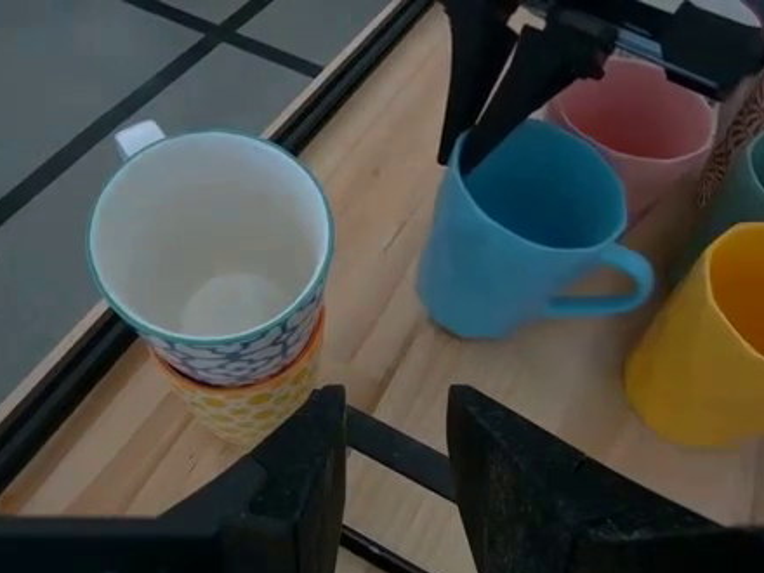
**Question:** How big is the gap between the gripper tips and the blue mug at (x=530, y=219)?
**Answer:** 23.4 cm

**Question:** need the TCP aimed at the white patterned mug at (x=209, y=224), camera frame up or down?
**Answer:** Up

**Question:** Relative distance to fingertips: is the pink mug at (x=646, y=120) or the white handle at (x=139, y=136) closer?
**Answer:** The white handle

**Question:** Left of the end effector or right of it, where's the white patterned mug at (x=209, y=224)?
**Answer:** Left

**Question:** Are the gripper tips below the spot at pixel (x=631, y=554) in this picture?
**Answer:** No

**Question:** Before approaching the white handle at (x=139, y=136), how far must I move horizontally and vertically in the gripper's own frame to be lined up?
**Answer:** Left: 9.5 cm, then up: 4.7 cm

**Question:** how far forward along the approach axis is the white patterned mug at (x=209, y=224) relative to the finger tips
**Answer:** 13.8 cm

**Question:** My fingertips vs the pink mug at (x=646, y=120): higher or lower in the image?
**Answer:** Lower

